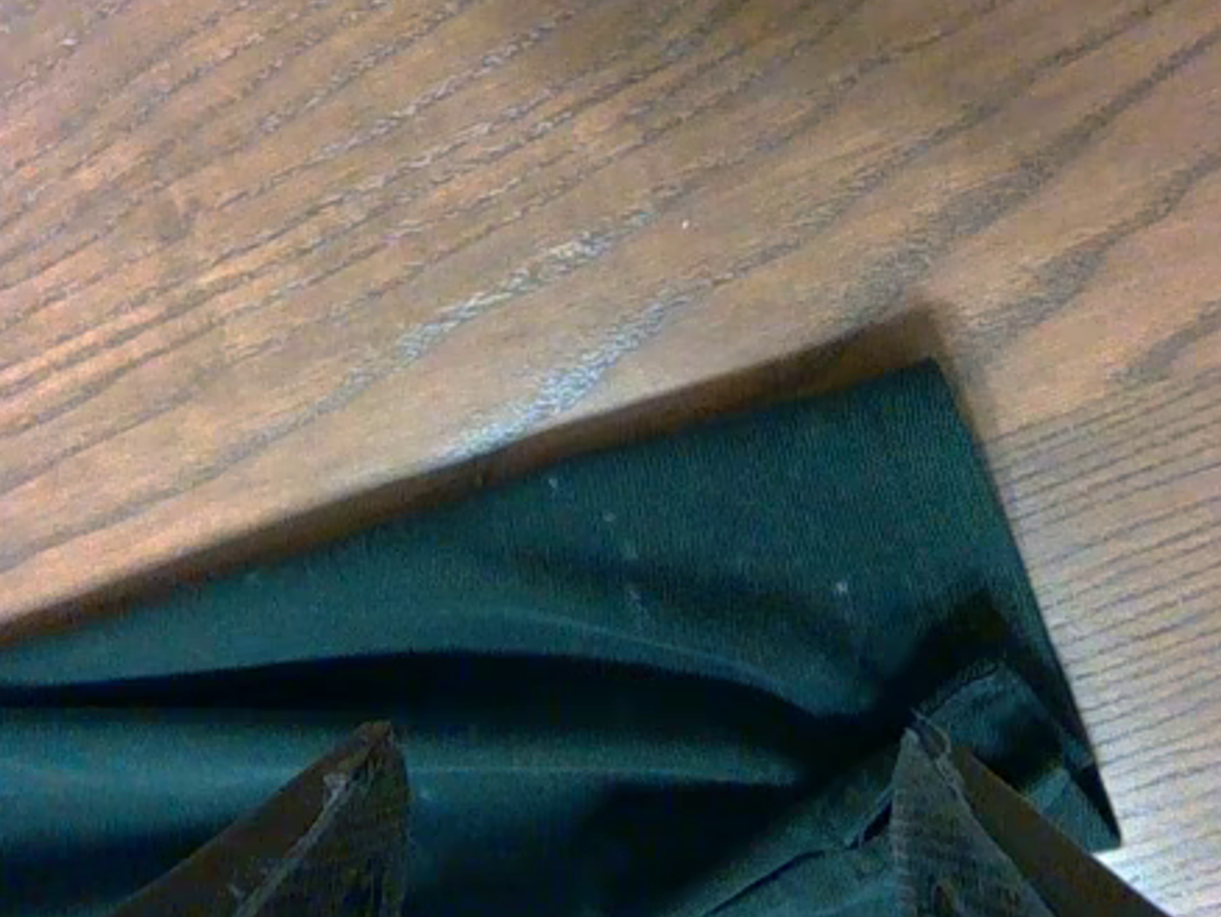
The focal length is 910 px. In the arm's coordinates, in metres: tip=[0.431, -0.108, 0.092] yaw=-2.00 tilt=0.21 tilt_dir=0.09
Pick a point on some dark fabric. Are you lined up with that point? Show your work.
Dark fabric: pixel (650, 636)
Spot straight below the gripper: (702, 519)
Error right in the picture ≈ -0.011 m
Error up in the picture ≈ -0.027 m
Picture right, in the arm's axes = (cos(yaw), sin(yaw)) = (cos(-2.00), sin(-2.00)) = (-0.416, -0.909)
Picture up, in the arm's axes = (-sin(yaw), cos(yaw)) = (0.909, -0.416)
Move = error right · picture right + error up · picture up = -0.011 · (-0.416, -0.909) + (-0.027) · (0.909, -0.416) = (-0.020, 0.021) m
Target = tip + move = (0.431, -0.108) + (-0.020, 0.021) = (0.411, -0.087) m
Length of the move = √((-0.020)² + 0.021²) = 0.029 m
Lined up (within 0.02 m)? 0.029 ≥ 0.02, so no
